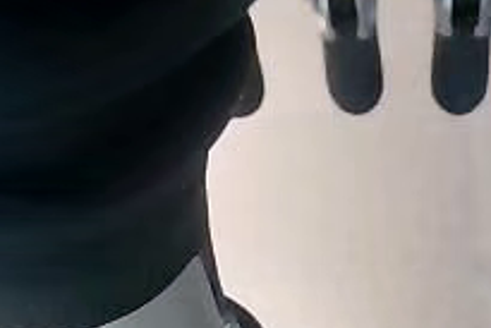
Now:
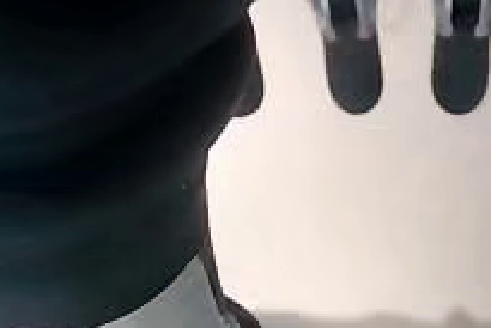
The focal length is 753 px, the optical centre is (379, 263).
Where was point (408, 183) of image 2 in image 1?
[278, 209]
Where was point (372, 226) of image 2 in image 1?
[241, 249]
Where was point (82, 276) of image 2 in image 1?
on the gripper
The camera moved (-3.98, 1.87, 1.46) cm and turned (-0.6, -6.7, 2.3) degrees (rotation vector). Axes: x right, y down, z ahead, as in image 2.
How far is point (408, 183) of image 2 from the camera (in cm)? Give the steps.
Match in image 1: (278, 209)
Lens distortion: small
Without the rotation = (278, 209) rotated by (0.6, 6.7, -2.3) degrees = (364, 204)
Parallax in x = 364 - 408 = -44 px
Pixels from centre = 364 - 379 = -15 px
Depth = (focal length · move right - pixels from centre · move ahead) / parallax = (753 · (-3.98) - (-15) · 1.46) / (-44) = (-2996.94 - (-21.9)) / (-44) = -2975.04 / (-44) = 67.6 cm
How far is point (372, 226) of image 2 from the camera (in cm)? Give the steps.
Match in image 1: (241, 249)
Lens distortion: small
Without the rotation = (241, 249) rotated by (0.6, 6.7, -2.3) degrees = (330, 245)
Parallax in x = 330 - 372 = -42 px
Pixels from centre = 330 - 379 = -49 px
Depth = (focal length · move right - pixels from centre · move ahead) / parallax = (753 · (-3.98) - (-49) · 1.46) / (-42) = (-2996.94 - (-71.54)) / (-42) = -2925.4 / (-42) = 69.7 cm
